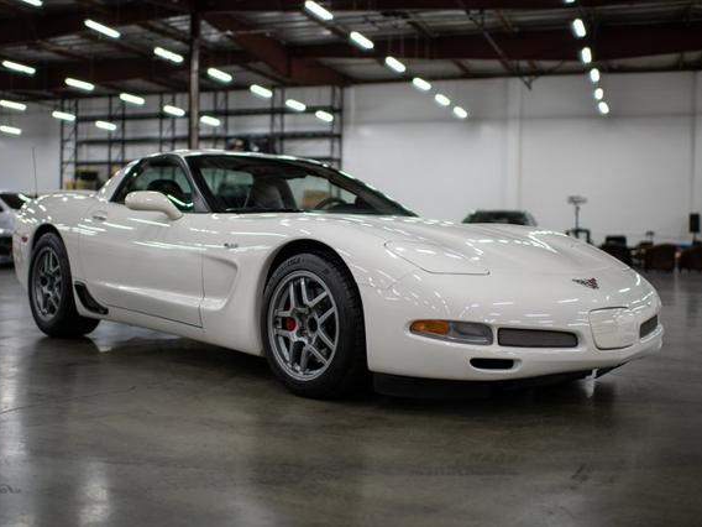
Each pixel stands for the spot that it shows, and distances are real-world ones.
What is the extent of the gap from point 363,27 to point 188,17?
4614mm

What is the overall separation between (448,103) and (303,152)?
6585 mm

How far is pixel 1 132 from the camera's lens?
1336 inches

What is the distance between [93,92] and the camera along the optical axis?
30.9 meters

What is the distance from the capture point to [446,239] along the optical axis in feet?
11.6

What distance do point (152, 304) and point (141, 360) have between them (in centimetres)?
40

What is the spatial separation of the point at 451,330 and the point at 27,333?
3490mm

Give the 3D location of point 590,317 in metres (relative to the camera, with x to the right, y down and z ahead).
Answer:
(0.96, 0.22, 3.19)

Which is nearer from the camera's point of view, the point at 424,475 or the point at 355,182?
the point at 424,475

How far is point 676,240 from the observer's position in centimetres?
2347

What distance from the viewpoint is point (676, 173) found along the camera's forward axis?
23.6 metres

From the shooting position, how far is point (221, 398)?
3.48m

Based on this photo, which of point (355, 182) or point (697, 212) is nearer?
point (355, 182)

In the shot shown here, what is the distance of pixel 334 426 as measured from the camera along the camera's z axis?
3.02 m

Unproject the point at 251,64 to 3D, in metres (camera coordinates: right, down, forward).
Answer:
(-3.22, -6.42, 25.69)

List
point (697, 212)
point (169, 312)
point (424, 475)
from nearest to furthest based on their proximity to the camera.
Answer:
point (424, 475)
point (169, 312)
point (697, 212)

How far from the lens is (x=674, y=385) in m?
4.03

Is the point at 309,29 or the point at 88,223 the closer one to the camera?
the point at 88,223

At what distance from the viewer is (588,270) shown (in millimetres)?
3526

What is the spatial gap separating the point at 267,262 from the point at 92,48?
2299 cm

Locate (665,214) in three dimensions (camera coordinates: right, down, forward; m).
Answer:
(9.36, -1.45, 23.70)

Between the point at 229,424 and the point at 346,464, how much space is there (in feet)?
2.17

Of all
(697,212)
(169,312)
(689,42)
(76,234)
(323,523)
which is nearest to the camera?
(323,523)
